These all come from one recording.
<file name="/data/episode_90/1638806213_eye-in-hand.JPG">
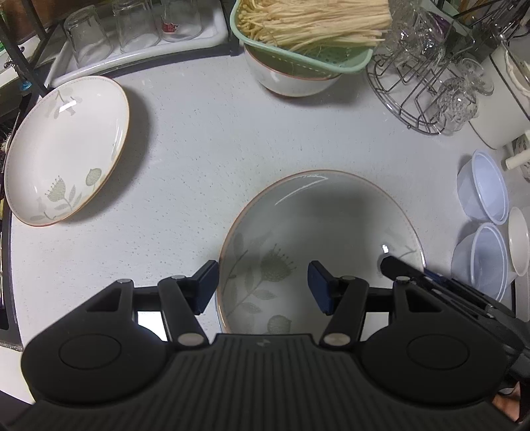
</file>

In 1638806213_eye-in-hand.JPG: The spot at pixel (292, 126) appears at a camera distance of 26 cm.
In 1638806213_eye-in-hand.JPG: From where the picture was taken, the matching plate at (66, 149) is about 21 cm away.
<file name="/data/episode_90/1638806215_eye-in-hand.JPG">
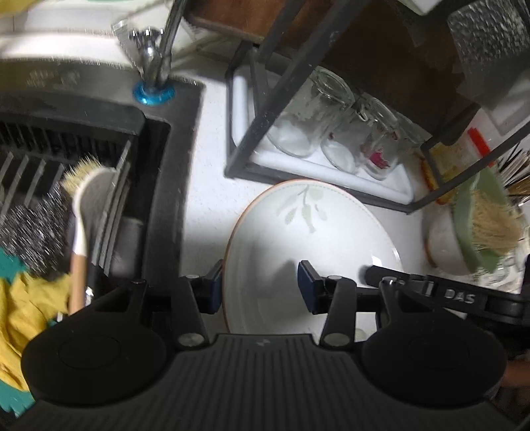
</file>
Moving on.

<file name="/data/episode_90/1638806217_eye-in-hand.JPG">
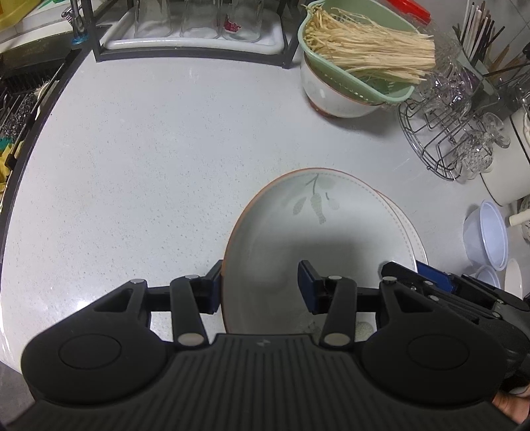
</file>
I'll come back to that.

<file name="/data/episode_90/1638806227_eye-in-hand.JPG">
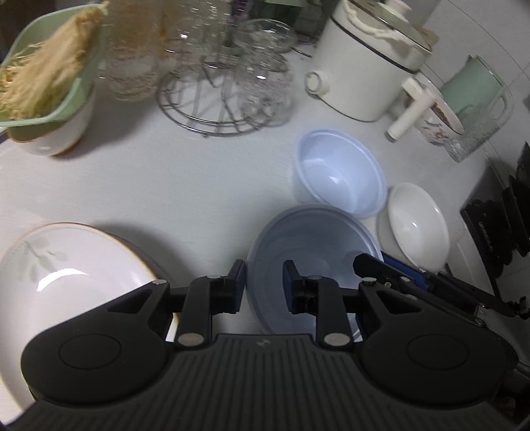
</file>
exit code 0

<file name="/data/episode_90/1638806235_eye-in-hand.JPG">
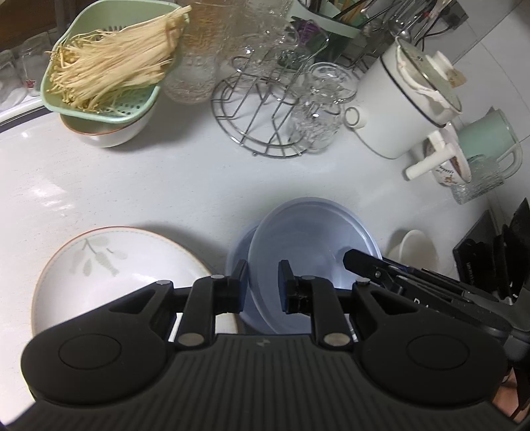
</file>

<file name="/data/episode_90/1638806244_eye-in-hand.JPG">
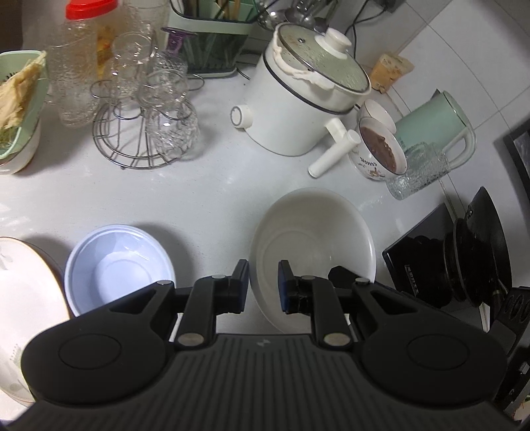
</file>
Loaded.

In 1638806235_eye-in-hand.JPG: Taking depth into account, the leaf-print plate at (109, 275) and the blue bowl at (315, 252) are 19 cm apart.
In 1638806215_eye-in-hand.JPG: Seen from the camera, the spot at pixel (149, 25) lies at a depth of 19 cm.
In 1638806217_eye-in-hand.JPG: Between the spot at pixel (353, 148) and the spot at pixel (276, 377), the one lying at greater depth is the spot at pixel (353, 148).
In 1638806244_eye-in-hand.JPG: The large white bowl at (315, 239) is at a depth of 21 cm.
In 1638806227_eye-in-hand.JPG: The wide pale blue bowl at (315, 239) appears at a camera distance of 21 cm.
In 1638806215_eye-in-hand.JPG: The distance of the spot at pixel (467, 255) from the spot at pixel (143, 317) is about 35 cm.
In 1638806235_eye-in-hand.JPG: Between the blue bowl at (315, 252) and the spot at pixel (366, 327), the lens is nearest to the spot at pixel (366, 327).
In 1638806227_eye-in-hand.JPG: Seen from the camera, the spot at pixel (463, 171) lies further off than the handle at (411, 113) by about 14 cm.
